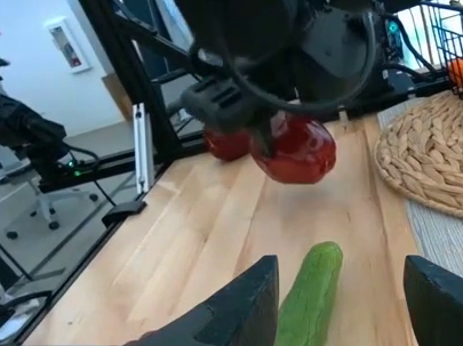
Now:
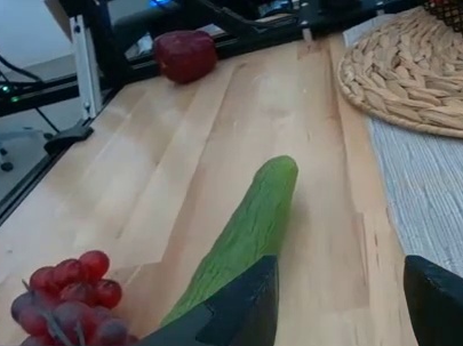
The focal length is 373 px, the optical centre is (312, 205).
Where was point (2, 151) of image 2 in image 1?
[52, 210]
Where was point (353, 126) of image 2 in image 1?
[392, 209]
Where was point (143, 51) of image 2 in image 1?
[193, 131]
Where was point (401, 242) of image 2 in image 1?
hidden
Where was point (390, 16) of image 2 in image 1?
[421, 99]
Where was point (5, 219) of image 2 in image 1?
[64, 291]
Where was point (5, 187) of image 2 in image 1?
[50, 245]
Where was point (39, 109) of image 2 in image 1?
[97, 181]
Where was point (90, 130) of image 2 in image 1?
[144, 204]
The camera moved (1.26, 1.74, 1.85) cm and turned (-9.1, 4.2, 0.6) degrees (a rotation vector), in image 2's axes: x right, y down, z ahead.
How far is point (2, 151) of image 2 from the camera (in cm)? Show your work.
Match in image 1: (52, 210)
Lens distortion: small
Without the rotation = (52, 210) rotated by (9.1, -4.2, -0.6) degrees = (6, 152)
Shift in x = 6 - 2 = 4 px, too small to triangulate
Estimated depth ≈ 295.3 cm
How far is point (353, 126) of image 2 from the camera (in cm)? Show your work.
Match in image 1: (392, 209)
Lens distortion: small
Without the rotation = (392, 209) rotated by (9.1, -4.2, -0.6) degrees = (364, 149)
Shift in y = 149 - 126 = 23 px
Pixels from centre = 149 - 205 = -56 px
Depth = (focal length · move down - pixels from centre · move ahead) / shift = (373 · 1.74 - (-56) · 1.85) / 23 = (649.02 - (-103.6)) / 23 = 752.62 / 23 = 32.7 cm
